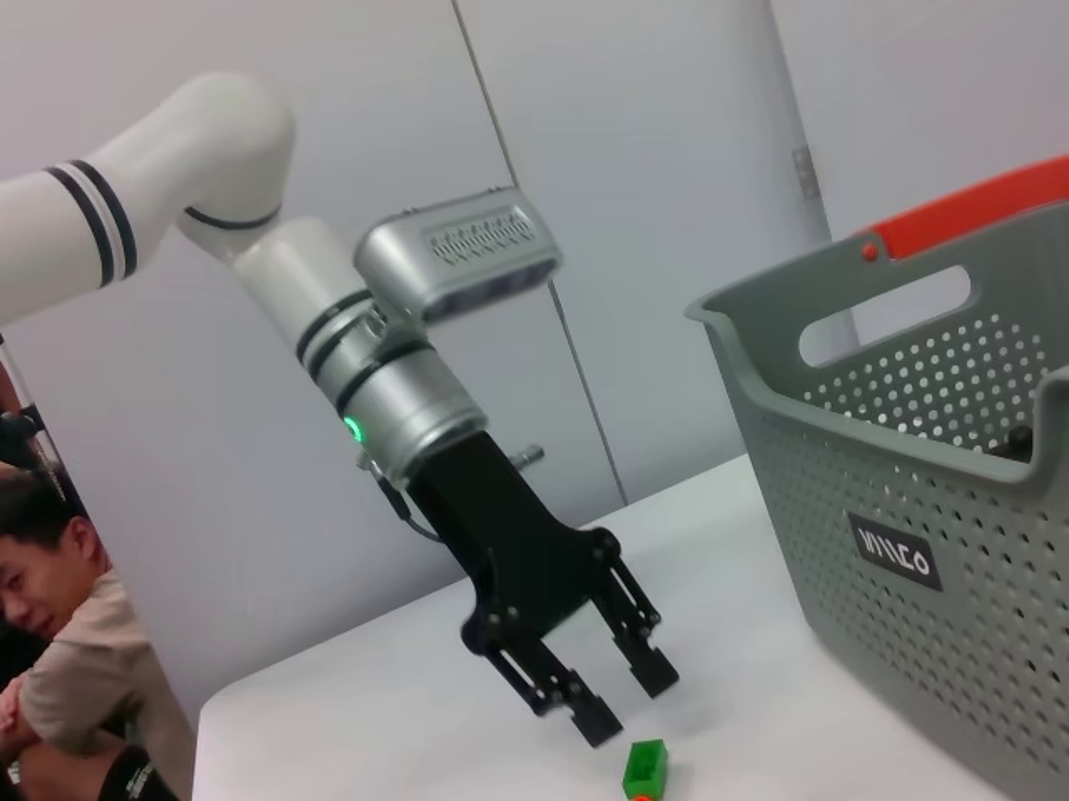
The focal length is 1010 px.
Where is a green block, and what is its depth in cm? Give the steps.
Location: (647, 766)
Opposite edges: (625, 770), (667, 770)
Apparent span = 667 - 625 = 42 px
Physical span: about 2.0 cm
Depth = focal length * physical span / apparent span = 1010 * 2.0 / 42 = 48.1 cm
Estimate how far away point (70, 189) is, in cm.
47.4
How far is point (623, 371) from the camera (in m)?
0.882
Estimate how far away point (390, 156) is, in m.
0.798
